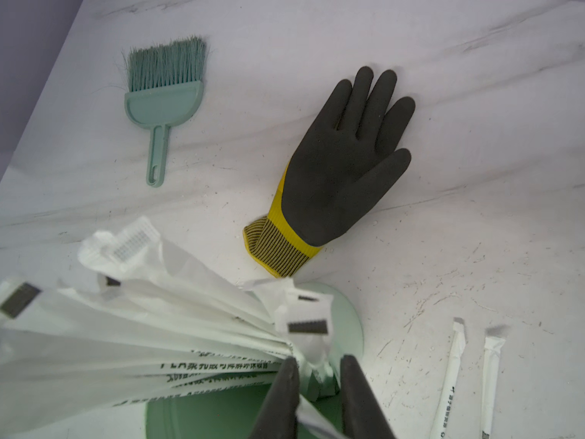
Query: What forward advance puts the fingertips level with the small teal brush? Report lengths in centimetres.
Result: 32.6
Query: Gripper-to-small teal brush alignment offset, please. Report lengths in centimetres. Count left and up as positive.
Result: (21.1, 8.2)
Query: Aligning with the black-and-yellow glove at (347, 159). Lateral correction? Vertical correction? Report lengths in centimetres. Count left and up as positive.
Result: (-2.9, 2.4)
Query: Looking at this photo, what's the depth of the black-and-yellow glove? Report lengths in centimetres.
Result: 27.1
